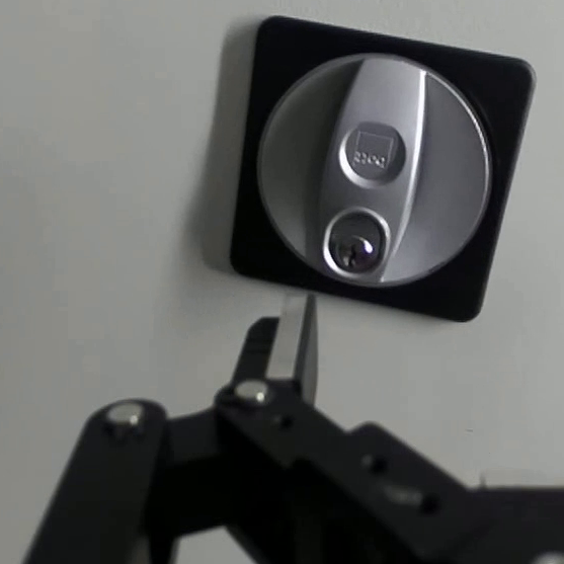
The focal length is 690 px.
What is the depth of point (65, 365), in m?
0.273
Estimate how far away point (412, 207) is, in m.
0.234
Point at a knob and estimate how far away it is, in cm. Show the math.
Location: (376, 164)
Edge pixels: (291, 88), (456, 252)
Apparent size = √((456 − 291)² + (252 − 88)²) = 233 px
Physical size ≈ 7.9 cm
Distance = focal length × physical size / apparent size = 690 × 7.9 / 233 = 23.4 cm
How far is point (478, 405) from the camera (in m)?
0.256
